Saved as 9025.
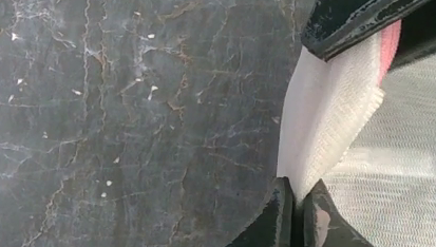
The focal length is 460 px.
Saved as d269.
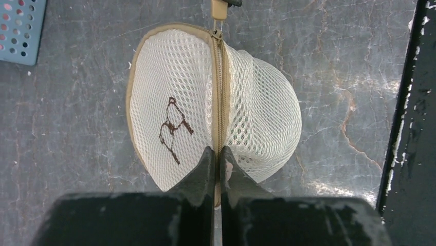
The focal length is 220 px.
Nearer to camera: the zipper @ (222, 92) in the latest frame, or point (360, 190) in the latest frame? The zipper @ (222, 92) in the latest frame is nearer the lens.
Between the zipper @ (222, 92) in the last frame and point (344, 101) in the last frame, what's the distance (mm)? Best guess: 190 mm.
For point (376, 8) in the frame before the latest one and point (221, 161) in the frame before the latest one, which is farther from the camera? That's point (221, 161) in the frame before the latest one.
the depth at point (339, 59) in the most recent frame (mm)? Close to 262 mm.
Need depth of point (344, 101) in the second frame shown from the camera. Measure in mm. 260 mm, roughly.
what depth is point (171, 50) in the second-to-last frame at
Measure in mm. Looks like 284 mm.
